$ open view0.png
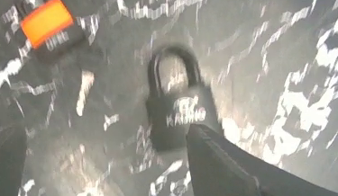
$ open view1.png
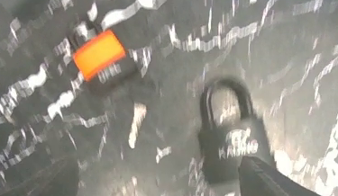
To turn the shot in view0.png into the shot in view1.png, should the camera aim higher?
Yes
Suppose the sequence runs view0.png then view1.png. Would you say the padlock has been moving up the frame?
No
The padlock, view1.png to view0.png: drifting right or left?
Left
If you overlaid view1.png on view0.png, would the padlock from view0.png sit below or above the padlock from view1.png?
Above
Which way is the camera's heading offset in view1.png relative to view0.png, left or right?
Left
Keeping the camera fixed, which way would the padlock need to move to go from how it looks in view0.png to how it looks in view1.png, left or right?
Right
